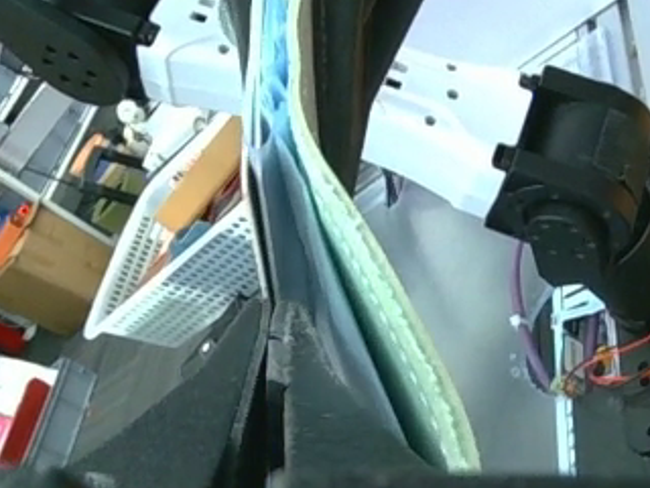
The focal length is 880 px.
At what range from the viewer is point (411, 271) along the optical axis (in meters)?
0.731

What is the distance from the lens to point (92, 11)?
42.4 centimetres

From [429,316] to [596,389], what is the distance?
0.188 meters

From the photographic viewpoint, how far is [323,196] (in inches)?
5.56

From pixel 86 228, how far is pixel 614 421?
3.962 metres

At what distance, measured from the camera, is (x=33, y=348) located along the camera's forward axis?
451.4cm

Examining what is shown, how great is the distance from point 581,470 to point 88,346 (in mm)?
3861

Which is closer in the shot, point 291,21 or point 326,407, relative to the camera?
point 326,407

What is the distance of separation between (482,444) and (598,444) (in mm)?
89

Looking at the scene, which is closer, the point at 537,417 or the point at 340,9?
the point at 340,9

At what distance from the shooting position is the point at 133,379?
3.446 m

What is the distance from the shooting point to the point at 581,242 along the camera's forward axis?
422 millimetres

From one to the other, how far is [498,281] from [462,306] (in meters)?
0.035

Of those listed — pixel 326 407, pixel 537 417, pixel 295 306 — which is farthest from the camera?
pixel 537 417

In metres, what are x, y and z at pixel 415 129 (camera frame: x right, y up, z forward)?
(0.044, 0.056, 0.427)

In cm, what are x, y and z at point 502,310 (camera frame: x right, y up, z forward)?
(12.3, -4.5, 61.1)

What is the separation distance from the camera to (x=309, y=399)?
0.099 metres

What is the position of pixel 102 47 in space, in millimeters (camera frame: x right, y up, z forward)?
(-111, 98, 431)

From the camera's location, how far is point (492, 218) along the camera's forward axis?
17.57 inches

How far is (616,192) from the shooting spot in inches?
16.13

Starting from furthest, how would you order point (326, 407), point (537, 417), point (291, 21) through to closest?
point (537, 417) > point (291, 21) > point (326, 407)

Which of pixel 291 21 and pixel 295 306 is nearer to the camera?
pixel 295 306
